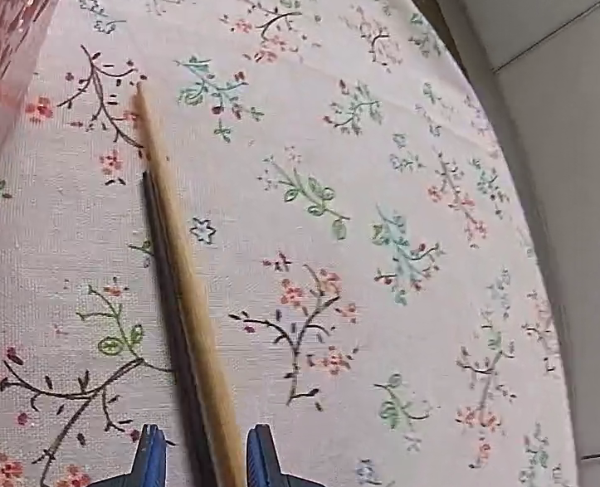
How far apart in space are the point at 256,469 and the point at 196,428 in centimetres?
5.6

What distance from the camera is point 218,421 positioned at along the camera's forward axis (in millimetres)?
149

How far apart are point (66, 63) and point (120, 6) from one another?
4.7 cm

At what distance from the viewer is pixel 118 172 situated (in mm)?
164

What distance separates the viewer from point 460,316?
0.818 ft

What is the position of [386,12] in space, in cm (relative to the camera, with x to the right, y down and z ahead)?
(6.8, -16.9, 34.5)

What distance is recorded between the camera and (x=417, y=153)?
283 mm

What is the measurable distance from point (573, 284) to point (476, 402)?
63.9 cm

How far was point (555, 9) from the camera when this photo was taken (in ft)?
2.771

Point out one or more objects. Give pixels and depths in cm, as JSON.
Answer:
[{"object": "floral tablecloth", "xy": [375, 188], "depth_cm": 24.4}, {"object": "dark chopstick", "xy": [184, 372], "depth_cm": 15.0}, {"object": "pale wooden chopstick", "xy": [200, 314], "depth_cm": 15.8}]

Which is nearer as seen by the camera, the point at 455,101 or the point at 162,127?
the point at 162,127

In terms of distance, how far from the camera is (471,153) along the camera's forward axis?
0.330 m

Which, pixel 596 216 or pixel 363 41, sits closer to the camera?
pixel 363 41

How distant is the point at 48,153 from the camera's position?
0.497 ft

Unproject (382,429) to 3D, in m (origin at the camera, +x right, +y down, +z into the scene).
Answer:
(0.034, 0.071, 0.190)

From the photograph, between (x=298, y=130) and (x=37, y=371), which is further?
(x=298, y=130)

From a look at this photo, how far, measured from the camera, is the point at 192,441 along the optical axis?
0.469ft

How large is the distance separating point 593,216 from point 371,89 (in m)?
0.642
